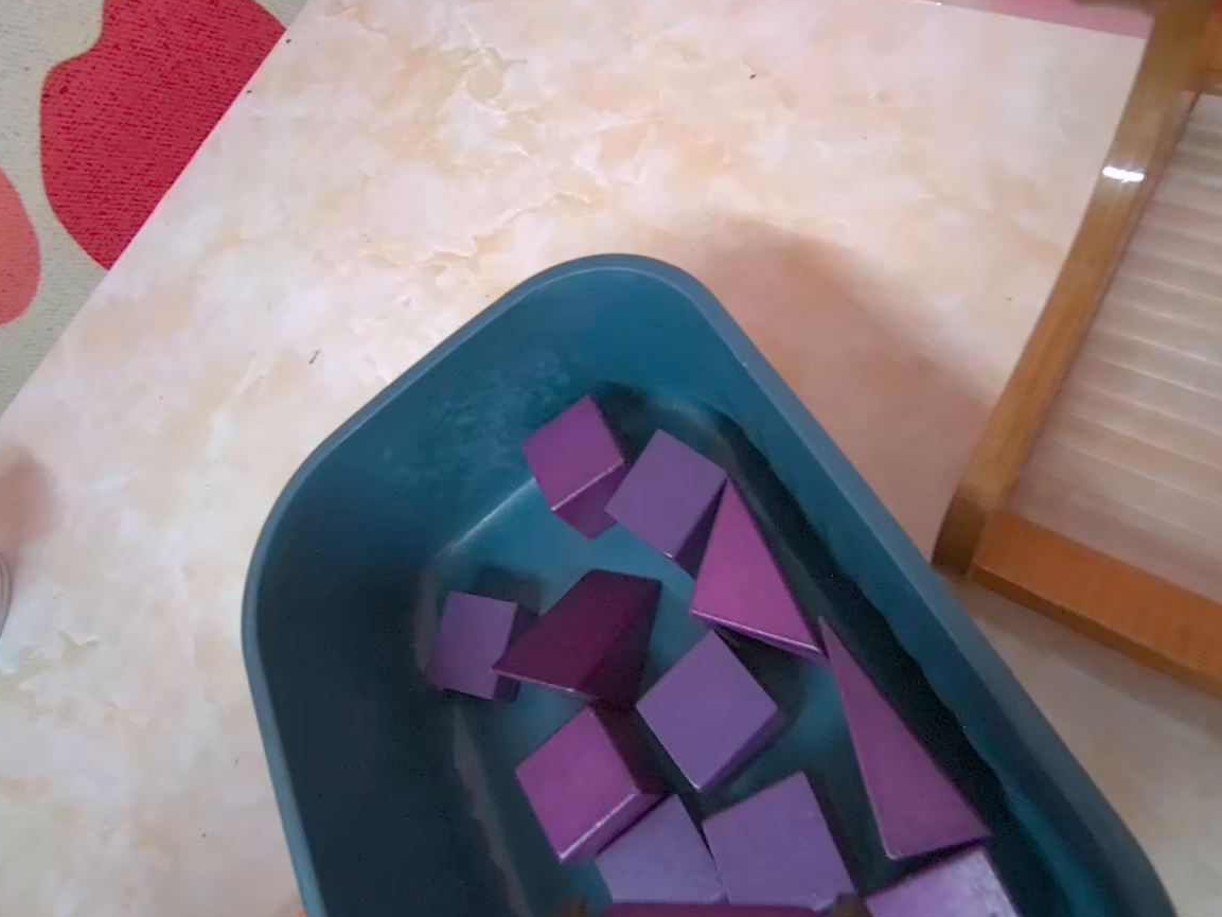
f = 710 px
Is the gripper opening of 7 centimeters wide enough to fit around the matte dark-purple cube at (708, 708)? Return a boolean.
true
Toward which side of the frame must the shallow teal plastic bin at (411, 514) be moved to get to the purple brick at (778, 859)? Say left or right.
right
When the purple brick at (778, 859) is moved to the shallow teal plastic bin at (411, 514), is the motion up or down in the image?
up
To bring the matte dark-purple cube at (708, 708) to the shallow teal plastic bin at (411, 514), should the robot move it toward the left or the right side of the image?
left
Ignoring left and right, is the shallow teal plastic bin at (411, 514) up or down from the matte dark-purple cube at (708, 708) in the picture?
up
